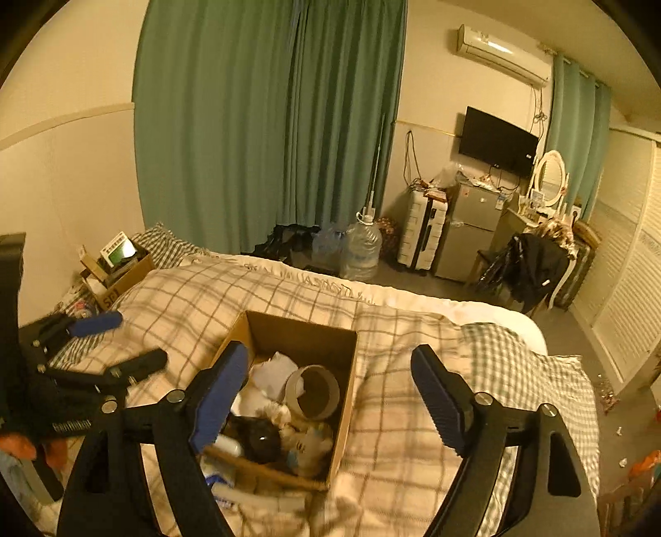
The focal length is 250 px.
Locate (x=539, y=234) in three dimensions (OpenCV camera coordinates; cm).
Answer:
(117.8, -24.3, 106.3)

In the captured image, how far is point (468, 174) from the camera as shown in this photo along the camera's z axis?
1783 millimetres

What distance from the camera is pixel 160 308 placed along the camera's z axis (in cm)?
40.7

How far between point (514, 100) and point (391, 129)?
1.229 m

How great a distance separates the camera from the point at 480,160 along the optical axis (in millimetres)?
1737

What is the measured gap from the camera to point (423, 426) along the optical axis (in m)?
0.305

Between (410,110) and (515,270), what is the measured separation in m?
1.530

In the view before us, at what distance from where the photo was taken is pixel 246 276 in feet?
1.912

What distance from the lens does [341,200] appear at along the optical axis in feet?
7.416

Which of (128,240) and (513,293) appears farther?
(513,293)

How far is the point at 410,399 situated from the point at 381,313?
225 millimetres

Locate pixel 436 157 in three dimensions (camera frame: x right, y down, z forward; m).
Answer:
(0.894, -1.014, 1.854)

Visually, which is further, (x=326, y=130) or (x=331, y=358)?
(x=326, y=130)

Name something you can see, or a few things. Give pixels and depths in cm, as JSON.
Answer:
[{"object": "black ball", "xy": [258, 440], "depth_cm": 28.6}, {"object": "open cardboard box", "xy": [306, 331], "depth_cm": 38.1}, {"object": "tape roll", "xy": [314, 388], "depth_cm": 39.0}]

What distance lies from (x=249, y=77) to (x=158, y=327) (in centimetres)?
161.2

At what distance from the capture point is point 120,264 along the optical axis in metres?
0.487

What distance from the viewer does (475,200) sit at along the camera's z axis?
161.4cm

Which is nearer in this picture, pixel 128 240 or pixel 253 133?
pixel 128 240
